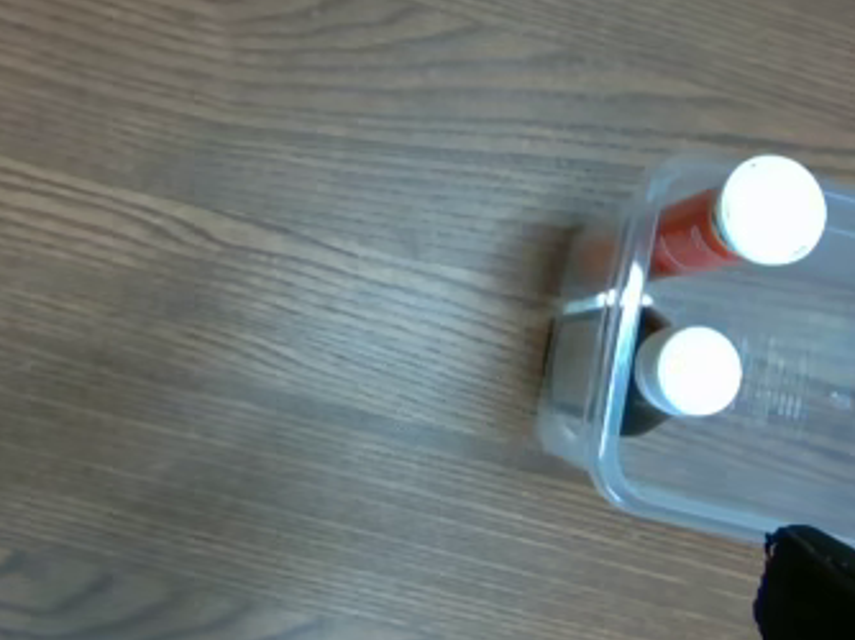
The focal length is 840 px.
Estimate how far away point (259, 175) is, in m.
0.38
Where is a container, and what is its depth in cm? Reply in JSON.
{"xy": [815, 451], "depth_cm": 39.9}
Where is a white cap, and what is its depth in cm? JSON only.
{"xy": [771, 200], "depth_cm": 25.7}
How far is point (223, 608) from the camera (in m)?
0.36
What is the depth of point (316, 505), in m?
0.37
